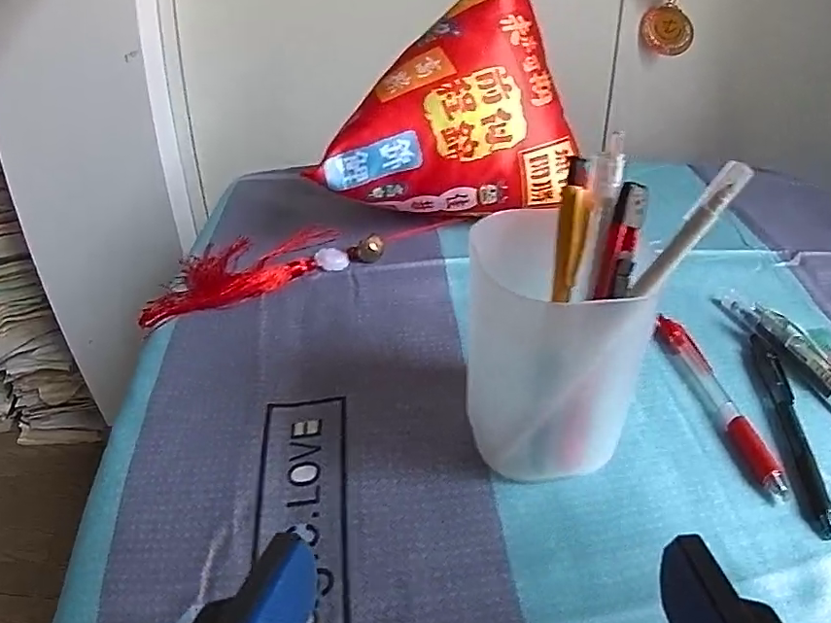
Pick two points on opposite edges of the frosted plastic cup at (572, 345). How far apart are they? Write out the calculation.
Actual span ~ 6.7 cm
Edge pixels: (467, 343), (646, 347)
Span in the image = sqrt((646 - 467)**2 + (347 - 343)**2) = 179 px
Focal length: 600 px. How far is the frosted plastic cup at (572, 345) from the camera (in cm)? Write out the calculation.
Depth = focal length * actual span / span in the image = 600 * 6.7 / 179 = 22.5 cm
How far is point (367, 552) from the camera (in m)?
0.222
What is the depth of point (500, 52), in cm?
33.6
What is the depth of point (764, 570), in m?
0.223
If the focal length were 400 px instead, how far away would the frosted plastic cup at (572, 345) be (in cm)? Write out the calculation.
Depth = focal length * actual span / span in the image = 400 * 6.7 / 179 = 15.0 cm
